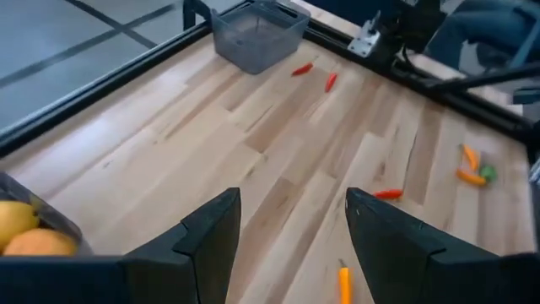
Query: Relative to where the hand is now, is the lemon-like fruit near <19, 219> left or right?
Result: Left.
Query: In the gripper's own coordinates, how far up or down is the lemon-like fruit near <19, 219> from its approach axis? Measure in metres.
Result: Down by 0.107 m.
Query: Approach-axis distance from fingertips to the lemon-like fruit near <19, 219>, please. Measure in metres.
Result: 0.147 m.
